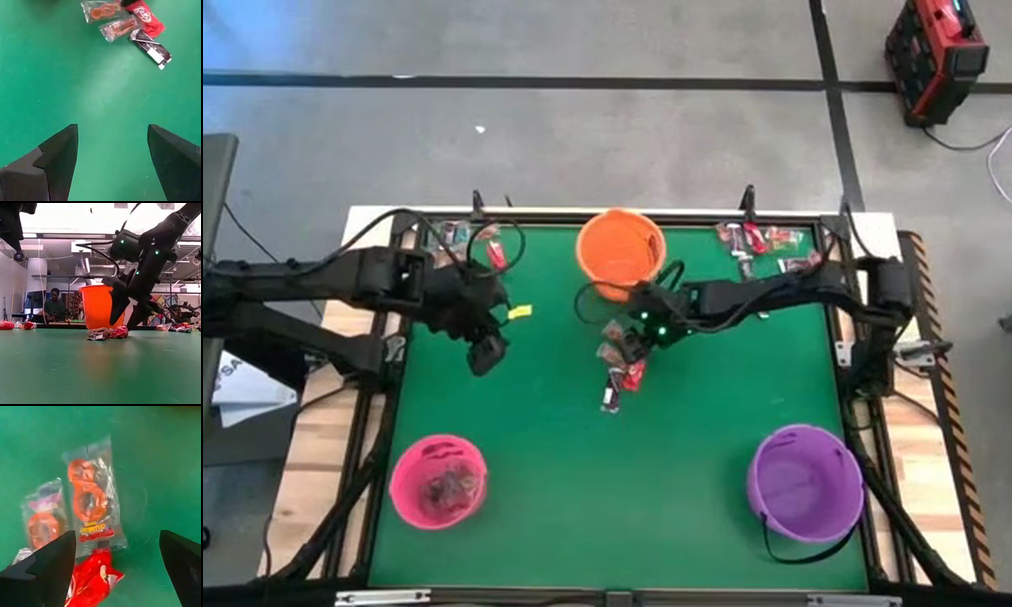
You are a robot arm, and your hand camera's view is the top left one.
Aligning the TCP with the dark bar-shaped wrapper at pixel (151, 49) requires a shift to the right.
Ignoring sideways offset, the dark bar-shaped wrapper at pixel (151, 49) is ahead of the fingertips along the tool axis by 24.3 cm.
